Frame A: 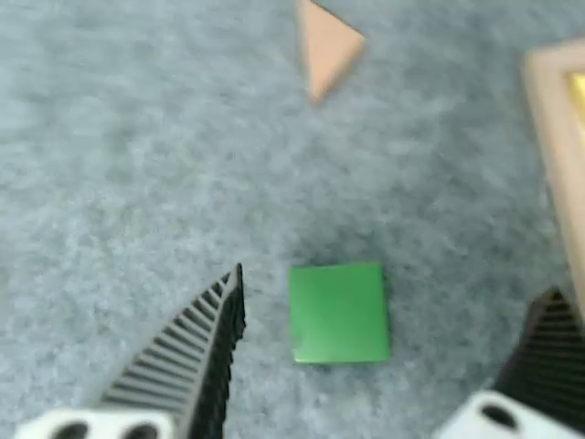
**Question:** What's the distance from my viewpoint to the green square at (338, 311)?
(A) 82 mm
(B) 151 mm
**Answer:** B

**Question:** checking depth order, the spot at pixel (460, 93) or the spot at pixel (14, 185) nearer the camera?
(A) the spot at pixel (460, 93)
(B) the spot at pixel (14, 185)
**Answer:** A

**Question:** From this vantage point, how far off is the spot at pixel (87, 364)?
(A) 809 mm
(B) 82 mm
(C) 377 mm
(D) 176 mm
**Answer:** D

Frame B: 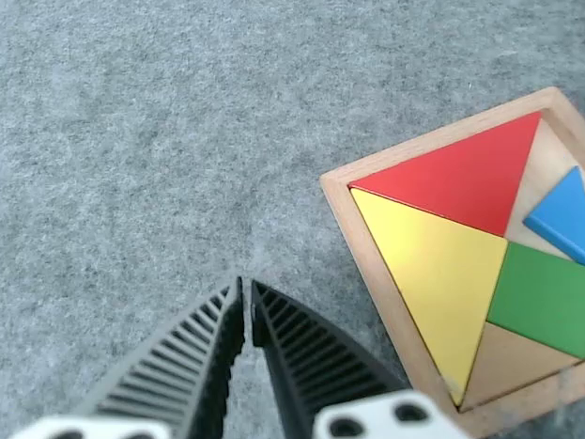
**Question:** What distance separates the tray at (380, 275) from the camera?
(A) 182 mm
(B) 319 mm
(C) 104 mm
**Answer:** A

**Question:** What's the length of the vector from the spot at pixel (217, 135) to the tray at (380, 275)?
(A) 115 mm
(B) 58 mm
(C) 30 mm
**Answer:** A

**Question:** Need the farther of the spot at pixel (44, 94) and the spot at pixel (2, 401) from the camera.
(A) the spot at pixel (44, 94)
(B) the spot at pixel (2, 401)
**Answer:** A

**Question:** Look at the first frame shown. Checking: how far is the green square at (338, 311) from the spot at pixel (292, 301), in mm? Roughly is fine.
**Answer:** 17 mm

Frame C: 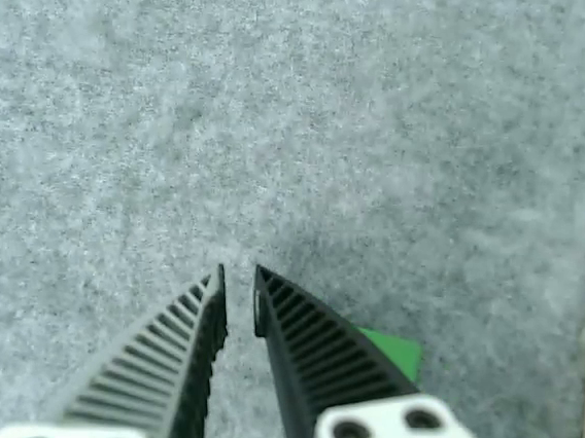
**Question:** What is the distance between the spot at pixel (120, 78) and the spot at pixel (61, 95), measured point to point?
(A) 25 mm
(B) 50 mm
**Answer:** A

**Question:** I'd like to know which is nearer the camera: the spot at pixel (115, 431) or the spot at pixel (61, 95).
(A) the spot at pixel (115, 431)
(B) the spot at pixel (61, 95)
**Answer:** A

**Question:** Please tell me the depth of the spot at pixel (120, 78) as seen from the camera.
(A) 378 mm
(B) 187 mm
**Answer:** B

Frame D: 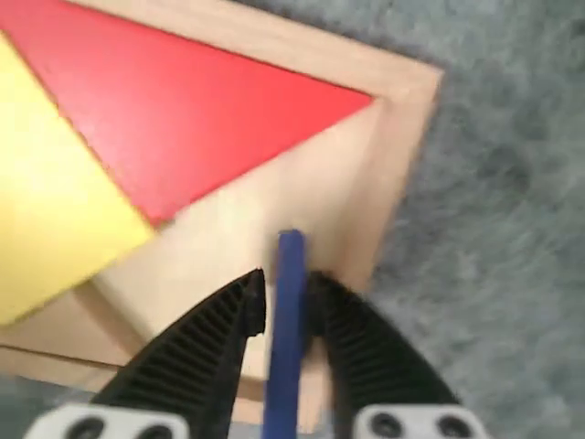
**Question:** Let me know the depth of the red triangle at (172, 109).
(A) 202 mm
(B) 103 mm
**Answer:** B

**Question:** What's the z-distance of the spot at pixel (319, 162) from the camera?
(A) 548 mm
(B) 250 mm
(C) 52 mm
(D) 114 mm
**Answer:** D

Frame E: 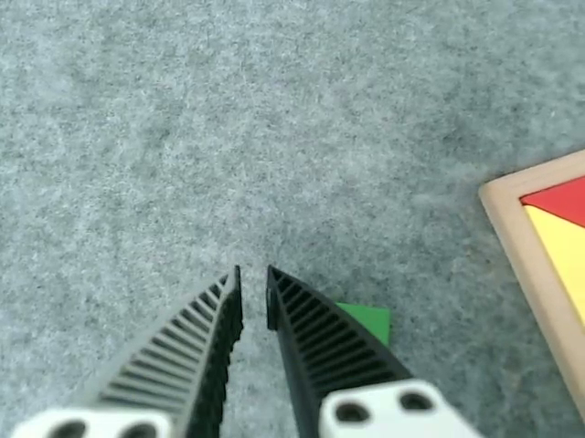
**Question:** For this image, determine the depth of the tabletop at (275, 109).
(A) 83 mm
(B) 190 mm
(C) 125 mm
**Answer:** B

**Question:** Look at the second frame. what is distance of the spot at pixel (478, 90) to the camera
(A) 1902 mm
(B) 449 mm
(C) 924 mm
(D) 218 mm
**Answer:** D

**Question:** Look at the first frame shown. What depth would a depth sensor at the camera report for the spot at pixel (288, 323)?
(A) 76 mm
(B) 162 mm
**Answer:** B

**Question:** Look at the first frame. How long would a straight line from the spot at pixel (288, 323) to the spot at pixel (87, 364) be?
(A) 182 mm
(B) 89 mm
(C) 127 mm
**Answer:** B

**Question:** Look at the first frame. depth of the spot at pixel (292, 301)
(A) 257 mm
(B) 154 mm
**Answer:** B

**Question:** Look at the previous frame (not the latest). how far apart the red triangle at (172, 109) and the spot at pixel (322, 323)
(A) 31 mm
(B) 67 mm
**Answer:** B

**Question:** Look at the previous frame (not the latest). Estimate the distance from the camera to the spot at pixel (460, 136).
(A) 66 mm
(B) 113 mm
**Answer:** B

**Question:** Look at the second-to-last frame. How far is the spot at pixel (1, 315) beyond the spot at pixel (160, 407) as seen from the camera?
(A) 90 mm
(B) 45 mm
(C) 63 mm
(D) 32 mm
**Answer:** B

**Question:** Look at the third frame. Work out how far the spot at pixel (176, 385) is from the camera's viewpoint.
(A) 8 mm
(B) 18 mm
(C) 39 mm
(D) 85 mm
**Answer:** D

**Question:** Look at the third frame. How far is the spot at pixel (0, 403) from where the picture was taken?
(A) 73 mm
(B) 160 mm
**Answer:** B

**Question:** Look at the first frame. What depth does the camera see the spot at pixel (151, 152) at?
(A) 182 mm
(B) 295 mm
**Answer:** A

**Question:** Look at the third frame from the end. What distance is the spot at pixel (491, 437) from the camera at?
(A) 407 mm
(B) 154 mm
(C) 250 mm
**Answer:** B

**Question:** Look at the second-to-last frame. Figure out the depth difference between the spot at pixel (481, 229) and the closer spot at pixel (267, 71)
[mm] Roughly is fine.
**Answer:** 22 mm

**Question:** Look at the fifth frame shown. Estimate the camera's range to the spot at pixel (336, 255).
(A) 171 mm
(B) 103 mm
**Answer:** A

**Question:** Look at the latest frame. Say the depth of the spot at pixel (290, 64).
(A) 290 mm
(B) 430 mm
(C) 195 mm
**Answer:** C

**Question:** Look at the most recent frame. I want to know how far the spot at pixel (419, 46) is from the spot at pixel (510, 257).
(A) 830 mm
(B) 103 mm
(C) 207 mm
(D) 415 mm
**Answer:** B

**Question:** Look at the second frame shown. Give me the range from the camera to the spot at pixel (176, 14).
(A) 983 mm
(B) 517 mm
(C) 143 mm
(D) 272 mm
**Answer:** D

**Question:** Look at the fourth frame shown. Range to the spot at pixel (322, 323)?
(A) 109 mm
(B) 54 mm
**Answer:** A

